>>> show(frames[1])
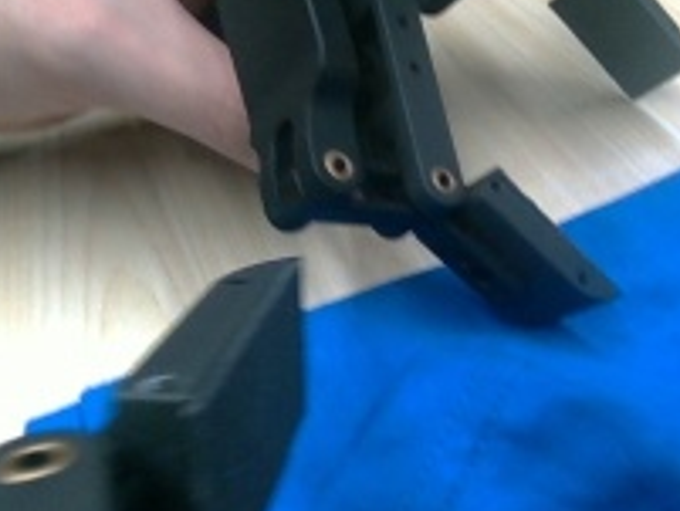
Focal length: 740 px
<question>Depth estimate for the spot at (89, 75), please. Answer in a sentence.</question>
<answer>In this image, the depth of the spot at (89, 75) is roughly 17.0 centimeters.</answer>
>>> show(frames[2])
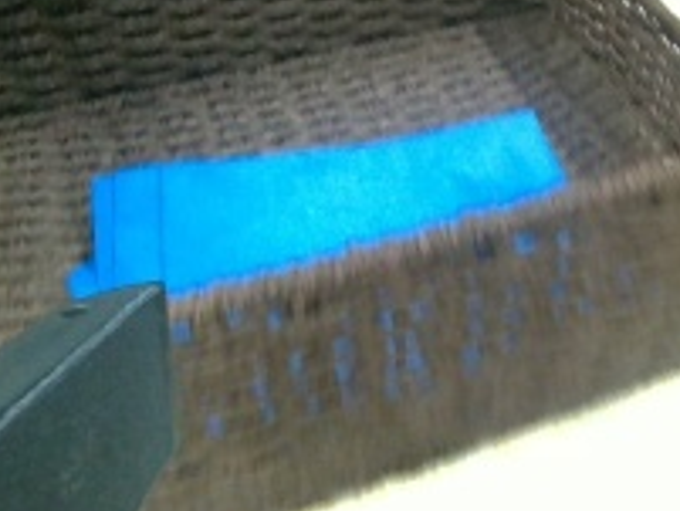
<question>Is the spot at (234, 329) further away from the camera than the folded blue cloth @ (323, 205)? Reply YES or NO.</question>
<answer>NO</answer>
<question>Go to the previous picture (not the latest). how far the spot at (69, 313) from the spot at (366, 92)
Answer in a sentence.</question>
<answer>The actual distance between the spot at (69, 313) and the spot at (366, 92) is close to 10.1 centimeters.</answer>
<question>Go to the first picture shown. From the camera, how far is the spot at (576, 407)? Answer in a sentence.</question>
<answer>The distance between the lens and the spot at (576, 407) is 14.0 centimeters.</answer>
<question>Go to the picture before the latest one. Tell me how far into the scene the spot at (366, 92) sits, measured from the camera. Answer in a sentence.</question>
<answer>The spot at (366, 92) is at a depth of 14.3 centimeters.</answer>
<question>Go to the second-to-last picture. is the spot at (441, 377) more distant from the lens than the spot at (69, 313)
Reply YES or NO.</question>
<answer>NO</answer>
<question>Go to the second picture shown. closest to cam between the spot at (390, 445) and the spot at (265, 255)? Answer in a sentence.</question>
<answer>Depth-wise, of the spot at (390, 445) and the spot at (265, 255), the nearer is the spot at (390, 445).</answer>
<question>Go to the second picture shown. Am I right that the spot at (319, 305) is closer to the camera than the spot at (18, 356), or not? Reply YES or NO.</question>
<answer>NO</answer>
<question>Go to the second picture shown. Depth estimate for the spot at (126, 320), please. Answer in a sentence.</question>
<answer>The camera is separated from the spot at (126, 320) by 7.5 centimeters.</answer>
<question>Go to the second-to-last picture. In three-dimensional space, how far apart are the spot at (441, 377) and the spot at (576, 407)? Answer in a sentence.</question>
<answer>Measured in 3D, the distance from the spot at (441, 377) to the spot at (576, 407) is 2.9 centimeters.</answer>
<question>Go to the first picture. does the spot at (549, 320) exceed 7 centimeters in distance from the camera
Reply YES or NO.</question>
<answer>YES</answer>
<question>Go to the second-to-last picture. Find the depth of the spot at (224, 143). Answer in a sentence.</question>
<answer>The scene depth at the spot at (224, 143) is 17.0 centimeters.</answer>
